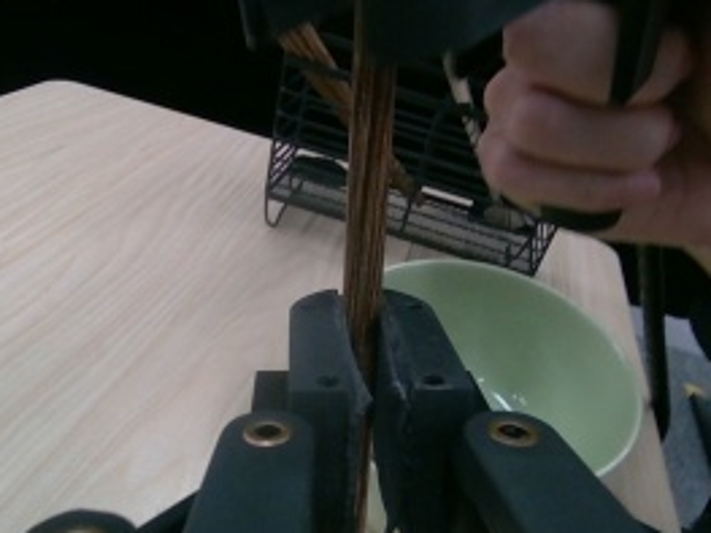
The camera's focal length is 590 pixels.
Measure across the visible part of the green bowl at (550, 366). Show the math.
True size ≈ 11.4 cm
Edge pixels: (413, 262), (633, 433)
Size in the image = √((633 − 413)² + (433 − 262)²) = 279 px
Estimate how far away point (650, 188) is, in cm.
16.1
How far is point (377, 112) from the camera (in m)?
0.084
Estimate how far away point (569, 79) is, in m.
0.141
